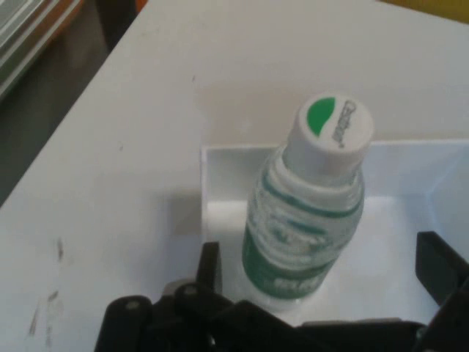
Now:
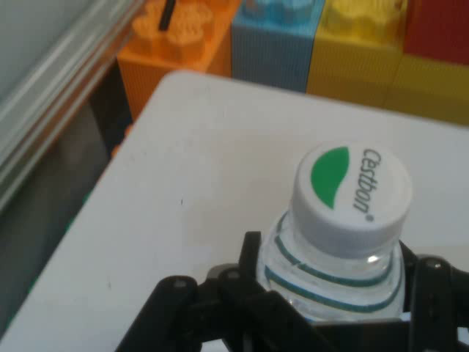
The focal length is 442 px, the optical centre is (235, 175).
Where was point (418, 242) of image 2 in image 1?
[425, 130]
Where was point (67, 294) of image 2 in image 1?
[78, 155]
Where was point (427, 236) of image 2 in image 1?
[435, 125]
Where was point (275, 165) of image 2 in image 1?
[287, 52]
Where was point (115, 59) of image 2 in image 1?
out of view
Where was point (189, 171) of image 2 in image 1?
[200, 53]
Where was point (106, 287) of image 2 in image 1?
[117, 152]
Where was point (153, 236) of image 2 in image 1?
[163, 110]
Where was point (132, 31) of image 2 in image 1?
out of view
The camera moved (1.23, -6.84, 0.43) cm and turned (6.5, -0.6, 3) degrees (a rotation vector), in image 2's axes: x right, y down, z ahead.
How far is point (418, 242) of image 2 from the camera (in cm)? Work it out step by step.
Same point in image 1: (425, 130)
Lens distortion: small
Without the rotation = (425, 130) rotated by (-6.5, 0.6, -3) degrees = (428, 170)
Parallax in y = 170 - 242 = -72 px
Pixels from centre = 170 - 175 = -5 px
Depth = (focal length * move down - pixels from centre * move ahead) / parallax = (442 * (-6.84) - (-5) * 0.43) / (-72) = (-3023.28 - (-2.15)) / (-72) = -3021.13 / (-72) = 42.0 cm
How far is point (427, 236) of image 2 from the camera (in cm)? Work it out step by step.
Same point in image 1: (435, 125)
Lens distortion: small
Without the rotation = (435, 125) rotated by (-6.5, 0.6, -3) degrees = (437, 165)
Parallax in y = 165 - 236 = -71 px
Pixels from centre = 165 - 175 = -10 px
Depth = (focal length * move down - pixels from centre * move ahead) / parallax = (442 * (-6.84) - (-10) * 0.43) / (-71) = (-3023.28 - (-4.3)) / (-71) = -3018.98 / (-71) = 42.5 cm
